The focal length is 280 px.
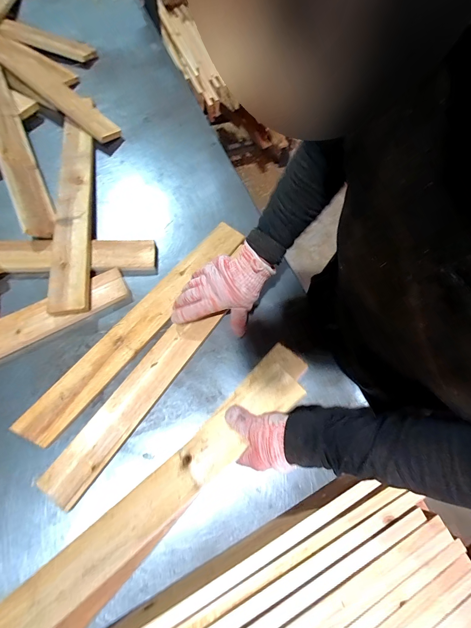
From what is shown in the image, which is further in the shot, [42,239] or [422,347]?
[42,239]

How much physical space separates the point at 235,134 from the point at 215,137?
1355 mm

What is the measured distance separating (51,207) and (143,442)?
481mm

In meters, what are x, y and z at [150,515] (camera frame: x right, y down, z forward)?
(-0.103, 0.243, 0.336)

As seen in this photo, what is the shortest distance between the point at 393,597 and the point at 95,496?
385 millimetres

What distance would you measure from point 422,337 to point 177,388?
0.355 metres

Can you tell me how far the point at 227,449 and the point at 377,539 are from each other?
0.206 meters

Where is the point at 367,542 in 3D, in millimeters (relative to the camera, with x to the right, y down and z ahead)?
(159, 274, 333)

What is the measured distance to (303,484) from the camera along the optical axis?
1.340 ft

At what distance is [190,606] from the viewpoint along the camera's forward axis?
300 millimetres

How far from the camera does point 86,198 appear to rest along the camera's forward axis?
55.5cm

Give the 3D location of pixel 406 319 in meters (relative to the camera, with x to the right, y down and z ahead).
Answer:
(0.112, 0.004, 0.182)

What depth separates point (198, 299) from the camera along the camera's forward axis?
44.1cm

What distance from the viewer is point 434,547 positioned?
13.08 inches

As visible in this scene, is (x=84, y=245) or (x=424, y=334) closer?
(x=424, y=334)

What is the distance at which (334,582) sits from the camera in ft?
1.033

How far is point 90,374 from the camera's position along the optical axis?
431mm

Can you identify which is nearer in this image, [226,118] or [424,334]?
[424,334]

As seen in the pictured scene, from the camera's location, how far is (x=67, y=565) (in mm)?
322

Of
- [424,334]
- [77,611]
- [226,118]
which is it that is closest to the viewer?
[424,334]

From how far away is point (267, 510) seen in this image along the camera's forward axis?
39.0 centimetres

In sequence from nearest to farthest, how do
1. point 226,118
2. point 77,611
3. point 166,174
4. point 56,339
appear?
point 77,611
point 56,339
point 166,174
point 226,118

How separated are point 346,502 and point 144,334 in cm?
36.9
